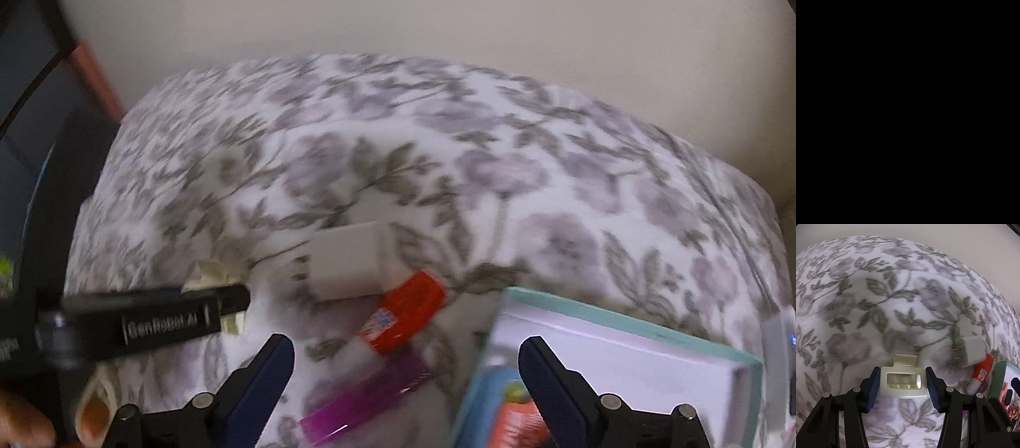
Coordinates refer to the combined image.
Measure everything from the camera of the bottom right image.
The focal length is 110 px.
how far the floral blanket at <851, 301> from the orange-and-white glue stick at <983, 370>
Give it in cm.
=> ~23.7 cm
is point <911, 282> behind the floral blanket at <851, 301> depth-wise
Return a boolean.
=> true
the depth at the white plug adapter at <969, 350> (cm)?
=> ~12.5 cm
